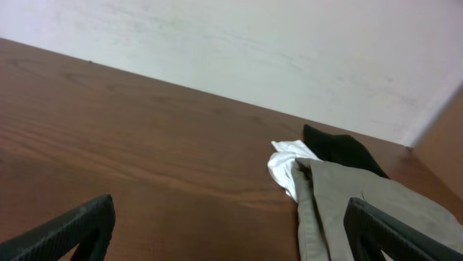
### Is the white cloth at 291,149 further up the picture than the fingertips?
Yes.

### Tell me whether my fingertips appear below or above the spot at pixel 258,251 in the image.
The fingertips appear above the spot at pixel 258,251 in the image.

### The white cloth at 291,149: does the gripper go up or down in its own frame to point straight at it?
It's down.

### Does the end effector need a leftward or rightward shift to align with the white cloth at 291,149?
That's right.

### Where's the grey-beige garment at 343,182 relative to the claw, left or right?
Right!

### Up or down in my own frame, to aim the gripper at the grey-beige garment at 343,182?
Move down.

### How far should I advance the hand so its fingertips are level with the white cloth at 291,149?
0.333 metres more.

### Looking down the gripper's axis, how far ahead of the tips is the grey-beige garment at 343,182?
0.199 metres or so.

